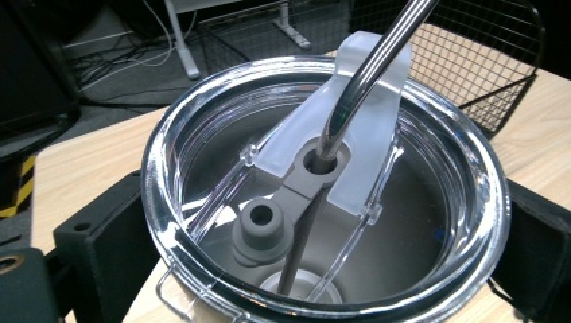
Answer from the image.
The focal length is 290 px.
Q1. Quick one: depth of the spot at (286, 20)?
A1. 2029 mm.

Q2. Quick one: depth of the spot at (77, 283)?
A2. 62 mm.

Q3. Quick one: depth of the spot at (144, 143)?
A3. 425 mm.

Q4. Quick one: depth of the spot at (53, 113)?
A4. 1427 mm.

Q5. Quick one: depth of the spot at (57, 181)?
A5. 384 mm.

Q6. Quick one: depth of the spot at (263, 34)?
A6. 2040 mm.

